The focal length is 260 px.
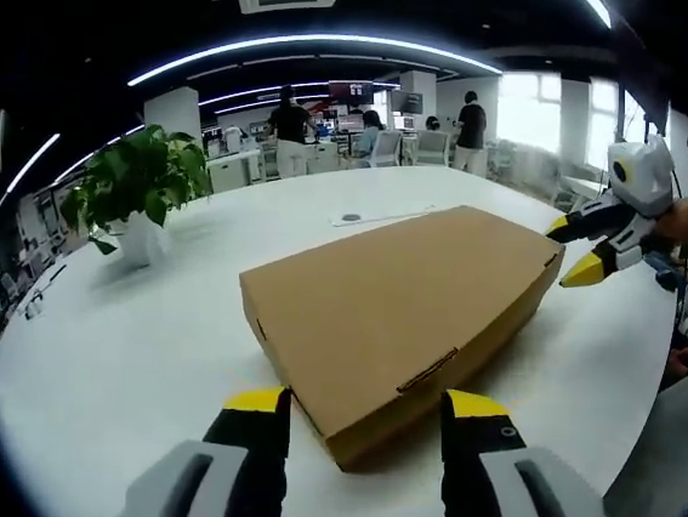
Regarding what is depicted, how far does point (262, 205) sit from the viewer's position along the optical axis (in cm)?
69.3

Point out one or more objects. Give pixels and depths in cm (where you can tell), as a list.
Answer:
- white worktop [125,346]
- potted plant [137,194]
- shoe box [398,304]: 14.7 cm

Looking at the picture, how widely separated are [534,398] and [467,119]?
3.587m

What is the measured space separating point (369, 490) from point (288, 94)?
297.4 cm

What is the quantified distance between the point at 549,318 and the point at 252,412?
1.088 ft

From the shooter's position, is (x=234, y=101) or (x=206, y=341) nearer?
(x=206, y=341)

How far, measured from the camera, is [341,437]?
3.60 inches

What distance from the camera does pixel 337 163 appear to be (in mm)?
2926

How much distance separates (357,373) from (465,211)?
0.257m

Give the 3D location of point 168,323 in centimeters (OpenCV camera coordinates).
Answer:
(-24.7, 8.4, 28.6)

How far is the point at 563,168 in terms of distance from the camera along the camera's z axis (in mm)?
2864

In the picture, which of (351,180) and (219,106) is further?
(219,106)

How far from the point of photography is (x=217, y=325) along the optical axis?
28.1 centimetres

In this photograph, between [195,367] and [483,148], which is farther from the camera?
[483,148]

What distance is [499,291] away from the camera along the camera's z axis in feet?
0.489

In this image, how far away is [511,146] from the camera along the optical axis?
352.7 cm

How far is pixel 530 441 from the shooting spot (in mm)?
123

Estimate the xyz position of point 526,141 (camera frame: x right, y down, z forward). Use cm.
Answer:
(325.5, -223.6, 345.5)
